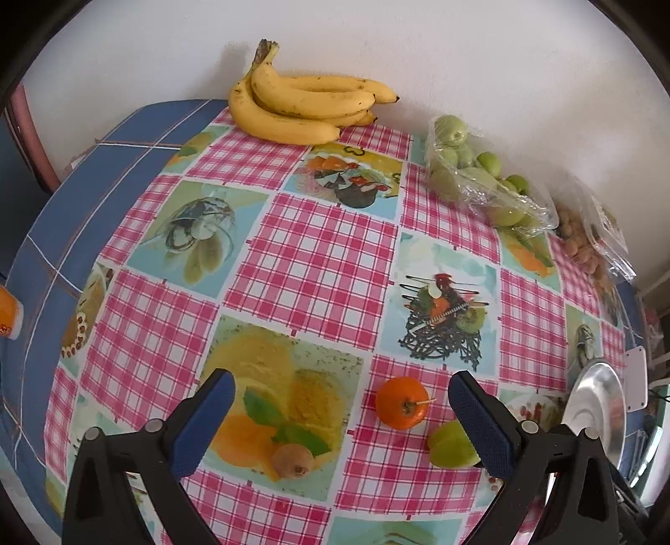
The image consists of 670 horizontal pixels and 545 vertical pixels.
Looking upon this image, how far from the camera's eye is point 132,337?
16.1cm

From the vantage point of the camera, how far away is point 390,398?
0.151 metres

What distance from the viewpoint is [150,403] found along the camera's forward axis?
14.4 cm

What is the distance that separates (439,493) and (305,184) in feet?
1.006

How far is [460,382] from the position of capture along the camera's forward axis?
96 millimetres

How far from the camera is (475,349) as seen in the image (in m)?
0.200

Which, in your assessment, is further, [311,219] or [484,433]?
[311,219]

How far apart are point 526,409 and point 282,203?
0.310 metres

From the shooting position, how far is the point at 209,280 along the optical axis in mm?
190

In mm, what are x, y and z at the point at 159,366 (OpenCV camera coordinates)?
(-138, 55, 158)

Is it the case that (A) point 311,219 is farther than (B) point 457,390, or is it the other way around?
(A) point 311,219

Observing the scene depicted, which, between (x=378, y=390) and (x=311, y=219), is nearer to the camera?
(x=378, y=390)

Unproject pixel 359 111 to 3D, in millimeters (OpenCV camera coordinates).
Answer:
(23, -212, 242)

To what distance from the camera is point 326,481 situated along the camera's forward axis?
14.5 cm

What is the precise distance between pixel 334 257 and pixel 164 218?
0.178 meters

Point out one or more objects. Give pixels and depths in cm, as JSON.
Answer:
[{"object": "checked tablecloth", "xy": [318, 260], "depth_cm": 21.1}, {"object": "kiwi", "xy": [293, 461], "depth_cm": 13.0}, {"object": "tangerine", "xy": [402, 403], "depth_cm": 14.6}]

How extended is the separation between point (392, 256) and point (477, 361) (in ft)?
0.393

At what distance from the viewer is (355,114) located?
25.1 cm
